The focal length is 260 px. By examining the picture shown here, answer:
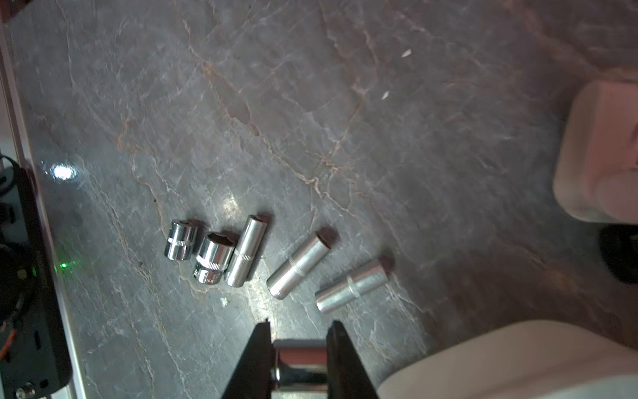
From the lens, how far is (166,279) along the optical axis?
0.672 feet

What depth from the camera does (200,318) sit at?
198 millimetres

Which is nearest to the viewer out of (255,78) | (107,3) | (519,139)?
(519,139)

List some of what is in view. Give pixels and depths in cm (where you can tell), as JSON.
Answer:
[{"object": "short chrome socket", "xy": [298, 365], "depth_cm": 8.3}, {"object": "box", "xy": [548, 380]}]

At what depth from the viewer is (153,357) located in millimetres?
204

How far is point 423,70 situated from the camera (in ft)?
0.583

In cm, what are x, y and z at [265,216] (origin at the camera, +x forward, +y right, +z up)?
(19.3, -4.1, -1.1)

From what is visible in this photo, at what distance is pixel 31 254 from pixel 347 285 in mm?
290

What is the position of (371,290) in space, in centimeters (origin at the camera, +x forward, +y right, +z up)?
(17.4, 3.3, -5.5)

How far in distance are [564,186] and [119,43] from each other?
0.348m

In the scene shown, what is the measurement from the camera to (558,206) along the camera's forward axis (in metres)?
0.162

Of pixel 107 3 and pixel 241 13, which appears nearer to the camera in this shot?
pixel 241 13

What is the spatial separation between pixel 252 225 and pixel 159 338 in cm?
12.4

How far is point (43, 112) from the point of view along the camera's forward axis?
9.24 inches

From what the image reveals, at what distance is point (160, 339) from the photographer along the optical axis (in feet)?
0.669

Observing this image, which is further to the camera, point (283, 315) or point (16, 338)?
point (16, 338)

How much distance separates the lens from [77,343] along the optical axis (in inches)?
8.59

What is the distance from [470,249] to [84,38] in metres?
0.371
